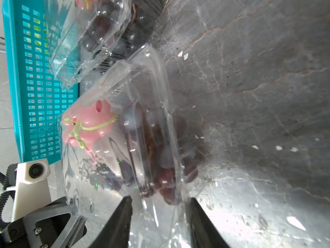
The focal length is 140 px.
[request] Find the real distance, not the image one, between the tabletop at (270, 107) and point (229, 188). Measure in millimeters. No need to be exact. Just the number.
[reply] 68
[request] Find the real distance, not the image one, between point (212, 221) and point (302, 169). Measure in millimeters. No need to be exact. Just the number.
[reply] 84
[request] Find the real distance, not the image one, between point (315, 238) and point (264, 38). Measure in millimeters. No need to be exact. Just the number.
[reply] 125
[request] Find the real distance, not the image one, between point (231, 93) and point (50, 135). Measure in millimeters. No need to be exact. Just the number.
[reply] 339
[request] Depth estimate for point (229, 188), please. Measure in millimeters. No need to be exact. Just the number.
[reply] 120
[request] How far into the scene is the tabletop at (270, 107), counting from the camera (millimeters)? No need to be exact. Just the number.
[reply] 99
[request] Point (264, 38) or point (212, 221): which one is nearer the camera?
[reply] point (264, 38)
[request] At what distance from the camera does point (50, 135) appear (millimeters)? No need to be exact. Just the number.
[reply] 282
